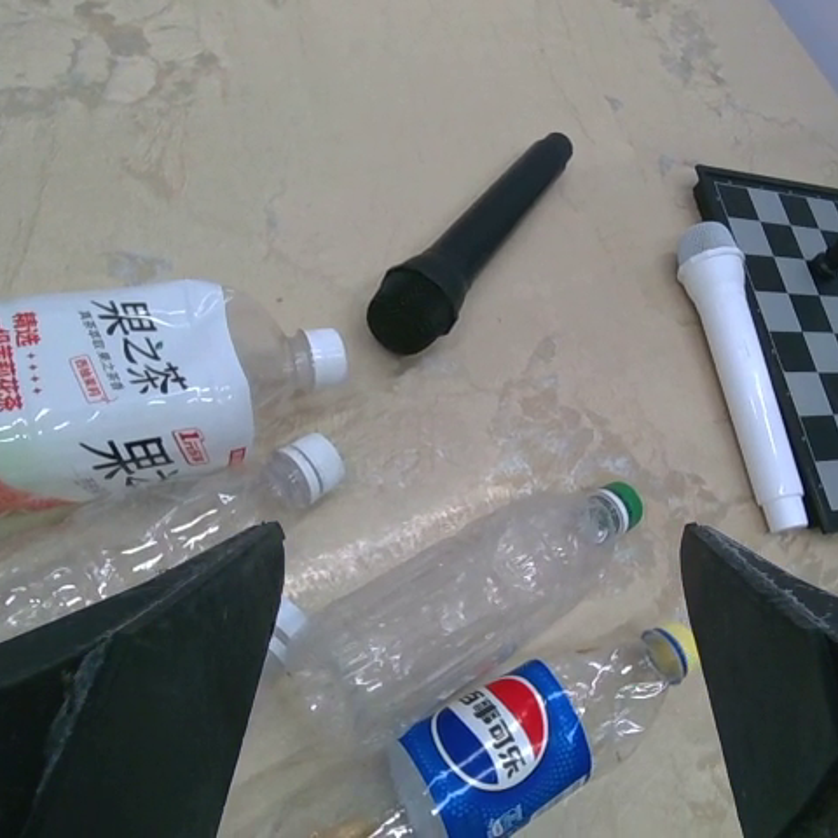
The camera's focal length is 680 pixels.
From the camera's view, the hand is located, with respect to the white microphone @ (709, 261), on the left.
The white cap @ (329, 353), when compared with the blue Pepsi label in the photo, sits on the left.
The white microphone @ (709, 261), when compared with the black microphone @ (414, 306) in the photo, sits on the right.
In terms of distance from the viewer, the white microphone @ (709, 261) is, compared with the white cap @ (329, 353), farther.
